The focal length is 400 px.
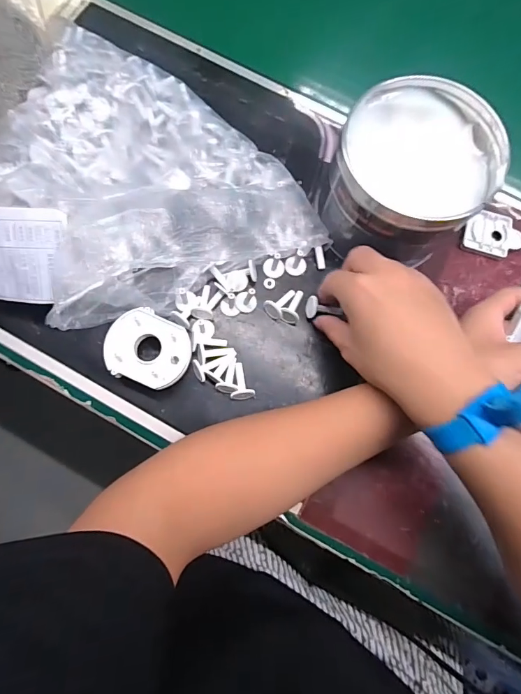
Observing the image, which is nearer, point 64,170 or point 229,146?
point 64,170

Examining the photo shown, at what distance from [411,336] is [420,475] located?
0.487 ft

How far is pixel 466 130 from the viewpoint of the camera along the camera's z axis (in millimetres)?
338

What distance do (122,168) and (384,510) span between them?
1.280ft

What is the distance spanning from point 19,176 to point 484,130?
0.394 metres

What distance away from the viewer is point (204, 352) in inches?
13.77

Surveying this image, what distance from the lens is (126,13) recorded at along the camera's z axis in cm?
43.0

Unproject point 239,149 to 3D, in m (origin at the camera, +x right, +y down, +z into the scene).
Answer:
(-0.023, -0.196, 0.387)

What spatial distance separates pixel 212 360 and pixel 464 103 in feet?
0.981

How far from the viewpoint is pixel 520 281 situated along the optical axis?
0.398m

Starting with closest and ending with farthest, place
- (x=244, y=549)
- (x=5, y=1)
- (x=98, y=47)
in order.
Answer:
(x=5, y=1) → (x=98, y=47) → (x=244, y=549)

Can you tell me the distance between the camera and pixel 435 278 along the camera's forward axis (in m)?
0.394

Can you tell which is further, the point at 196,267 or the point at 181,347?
the point at 196,267

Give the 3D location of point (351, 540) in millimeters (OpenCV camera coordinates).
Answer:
(76, 163, 347)

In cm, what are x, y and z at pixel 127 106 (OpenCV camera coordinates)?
(-12.9, -23.1, 36.9)

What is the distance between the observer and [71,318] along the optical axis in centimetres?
31.9

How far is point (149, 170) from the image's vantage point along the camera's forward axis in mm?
372

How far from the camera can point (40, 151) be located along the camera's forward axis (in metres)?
0.342

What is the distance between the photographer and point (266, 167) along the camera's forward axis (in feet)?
1.248

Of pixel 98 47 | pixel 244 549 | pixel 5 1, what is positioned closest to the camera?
pixel 5 1

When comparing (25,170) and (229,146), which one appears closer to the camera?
(25,170)

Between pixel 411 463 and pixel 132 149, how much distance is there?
38.4 cm

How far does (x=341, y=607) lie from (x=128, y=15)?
29.03 inches
